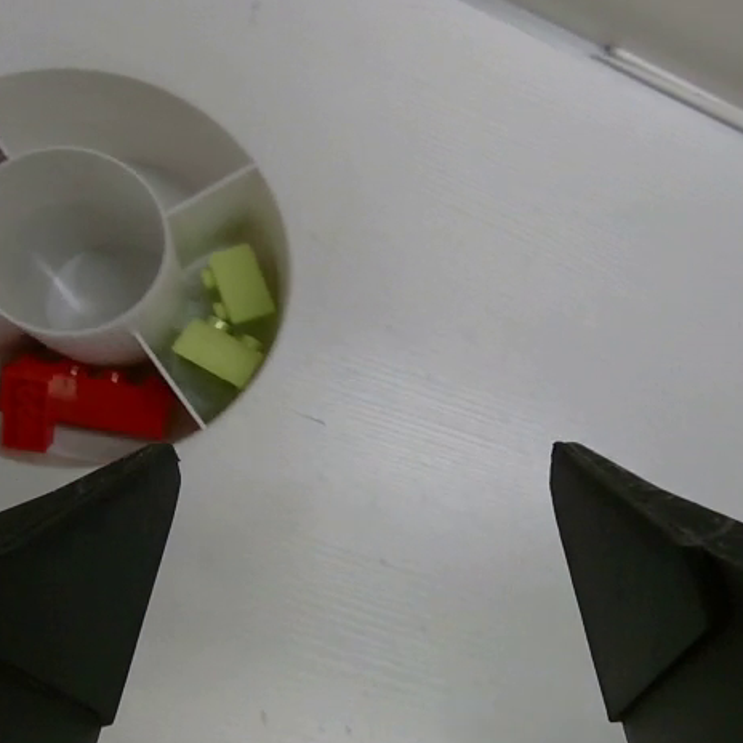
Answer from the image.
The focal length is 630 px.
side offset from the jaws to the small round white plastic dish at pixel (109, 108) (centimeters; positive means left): 10.1
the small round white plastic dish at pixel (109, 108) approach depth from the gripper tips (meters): 0.157
